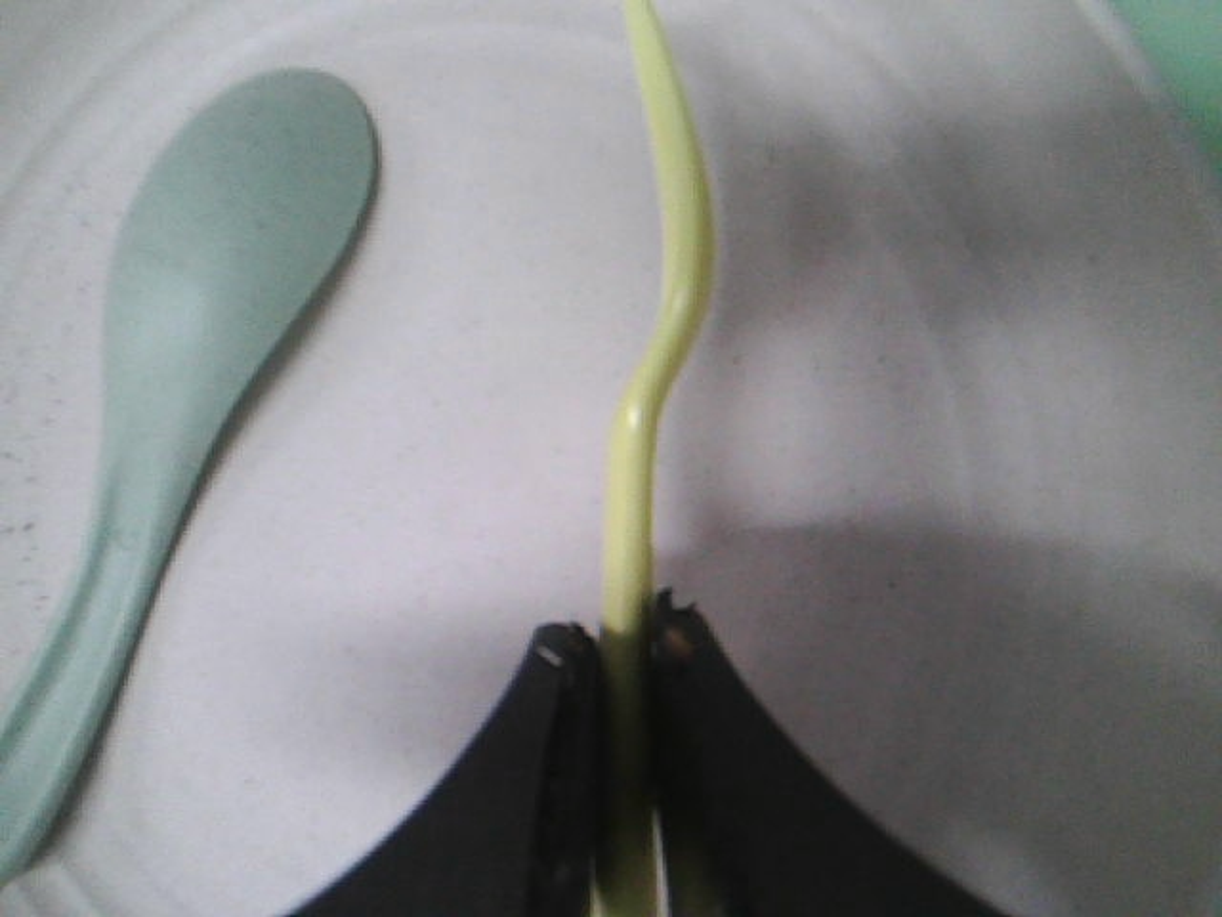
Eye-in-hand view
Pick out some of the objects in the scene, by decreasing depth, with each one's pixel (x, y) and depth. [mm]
green plastic object: [241, 224]; 150 mm
white plate: [942, 459]; 145 mm
green plastic object: [1182, 39]; 140 mm

